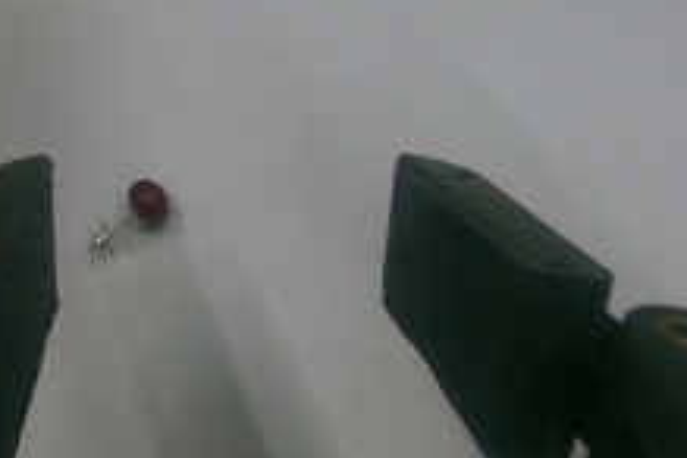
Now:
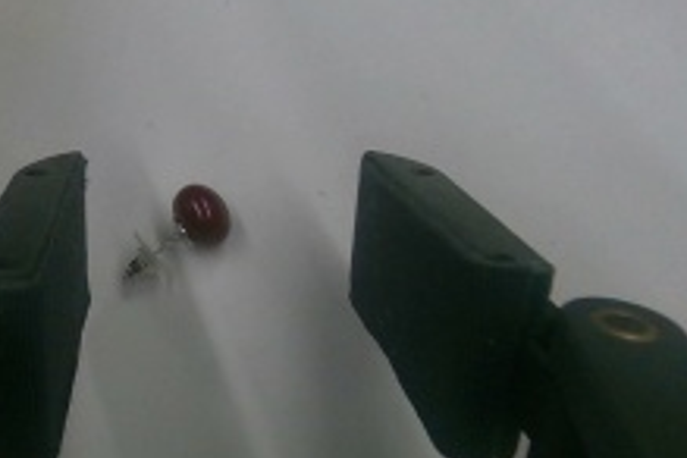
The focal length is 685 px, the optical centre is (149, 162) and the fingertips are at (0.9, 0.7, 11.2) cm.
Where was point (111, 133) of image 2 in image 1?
[92, 140]
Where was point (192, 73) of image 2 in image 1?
[155, 94]
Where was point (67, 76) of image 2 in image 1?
[55, 97]
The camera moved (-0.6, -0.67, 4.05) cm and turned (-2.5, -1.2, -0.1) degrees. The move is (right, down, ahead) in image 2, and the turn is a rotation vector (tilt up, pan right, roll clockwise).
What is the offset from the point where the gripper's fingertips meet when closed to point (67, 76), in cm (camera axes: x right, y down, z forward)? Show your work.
In image 1: (55, 97)
Lens distortion: small
Without the rotation = (55, 97) rotated by (2.5, 1.2, 0.1) degrees = (69, 67)
Disparity in y = 67 − 76 = -9 px, too small to triangulate
Depth by eye ≈ 15.1 cm
Right of the camera = (x − centre x) × depth / focal length = (67 − 149) × 15.1 / 685 = -1.8 cm
Down from the camera = (y − centre y) × depth / focal length = (76 − 162) × 15.1 / 685 = -1.9 cm
Offset = (right, down, depth) − fingertips = (-1.8, -1.9, 15.1) − (0.9, 0.7, 11.2) = (-2.7, -2.6, 3.9) cm
Between the fingers? no
